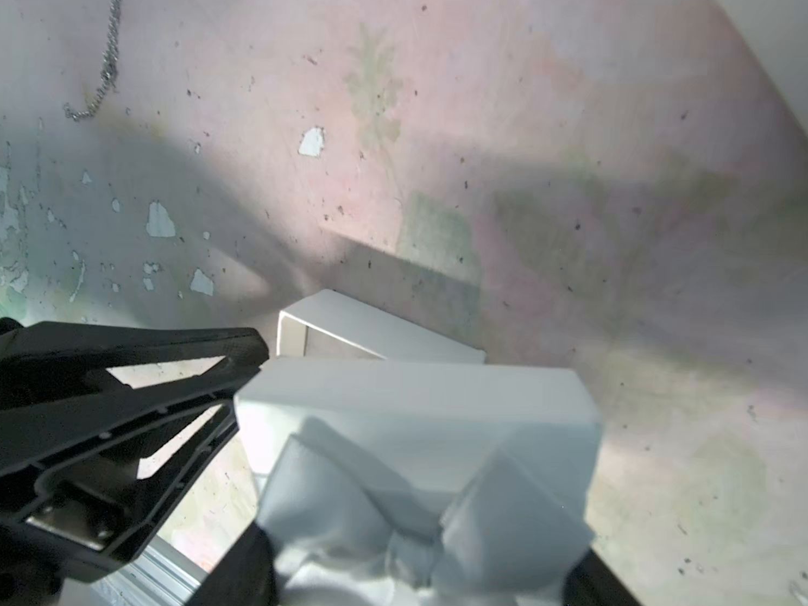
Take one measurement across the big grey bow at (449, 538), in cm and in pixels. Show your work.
Actual size ≈ 6.0 cm
Opposite edges: (257, 523), (586, 549)
Size in the image = √((586 − 257)² + (549 − 523)²) = 330 px
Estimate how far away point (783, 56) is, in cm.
8.9
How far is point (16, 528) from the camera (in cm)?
10.3
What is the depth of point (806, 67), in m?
0.088
